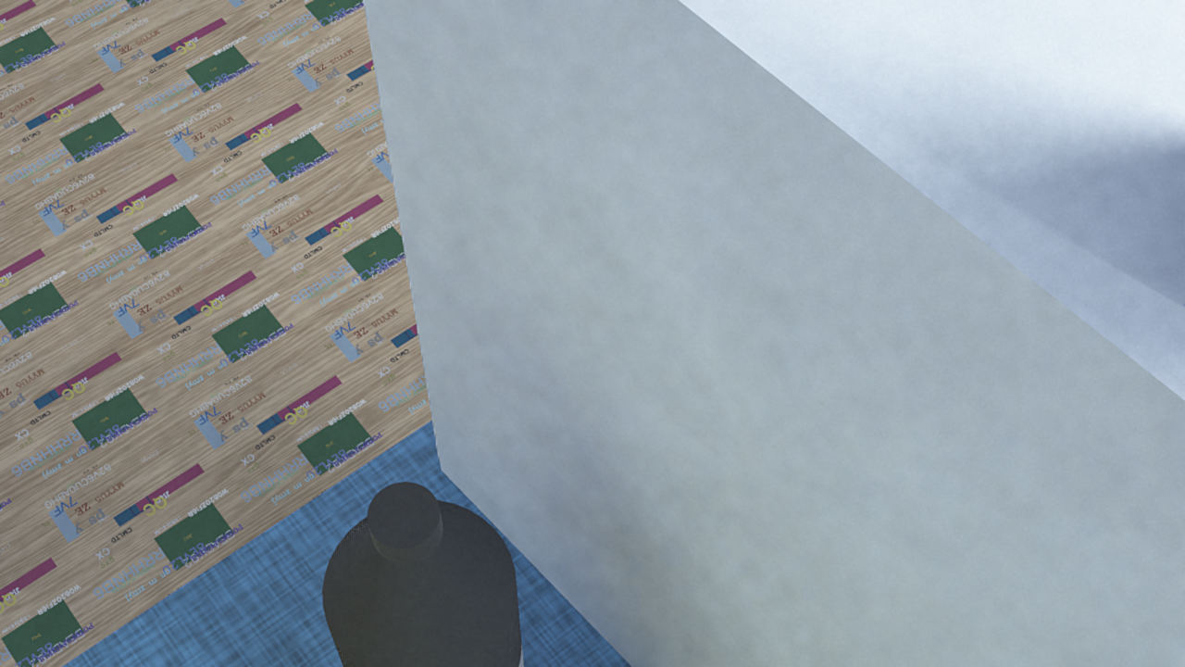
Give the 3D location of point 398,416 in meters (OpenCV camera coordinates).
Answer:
(-0.228, 0.097, 1.870)

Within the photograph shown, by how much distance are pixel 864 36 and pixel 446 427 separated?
1.734ft

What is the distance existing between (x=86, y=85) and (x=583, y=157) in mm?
1708

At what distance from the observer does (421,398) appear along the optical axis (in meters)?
1.882

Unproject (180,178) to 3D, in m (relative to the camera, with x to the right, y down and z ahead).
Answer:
(-0.529, -0.199, 2.046)

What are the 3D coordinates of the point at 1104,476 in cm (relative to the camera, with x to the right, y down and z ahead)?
(14.3, 4.0, 44.3)

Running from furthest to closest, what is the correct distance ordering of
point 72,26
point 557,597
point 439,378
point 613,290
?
1. point 72,26
2. point 557,597
3. point 439,378
4. point 613,290

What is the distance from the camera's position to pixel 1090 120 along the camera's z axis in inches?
17.39

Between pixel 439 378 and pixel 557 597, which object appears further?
pixel 557 597

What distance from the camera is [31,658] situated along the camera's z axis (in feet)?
5.622

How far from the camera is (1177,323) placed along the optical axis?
40.8 cm

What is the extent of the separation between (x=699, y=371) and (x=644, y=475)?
12.9 centimetres

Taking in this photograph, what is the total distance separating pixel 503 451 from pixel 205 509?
1013mm

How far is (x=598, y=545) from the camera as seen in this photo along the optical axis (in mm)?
849

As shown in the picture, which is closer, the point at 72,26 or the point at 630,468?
the point at 630,468

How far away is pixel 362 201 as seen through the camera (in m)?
2.029

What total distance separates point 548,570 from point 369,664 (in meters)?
0.268

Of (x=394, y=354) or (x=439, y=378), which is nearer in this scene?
(x=439, y=378)

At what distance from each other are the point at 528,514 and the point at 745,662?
0.187 metres

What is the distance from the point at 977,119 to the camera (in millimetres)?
442

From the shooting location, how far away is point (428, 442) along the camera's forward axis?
1020 mm

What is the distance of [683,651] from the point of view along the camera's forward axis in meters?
0.847

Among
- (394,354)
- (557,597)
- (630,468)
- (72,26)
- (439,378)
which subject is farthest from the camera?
(72,26)
